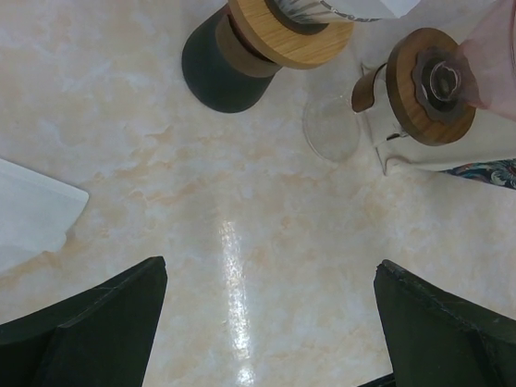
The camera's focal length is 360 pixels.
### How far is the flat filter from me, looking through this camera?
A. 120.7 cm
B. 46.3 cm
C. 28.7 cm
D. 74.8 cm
C

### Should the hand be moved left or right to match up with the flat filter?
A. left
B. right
A

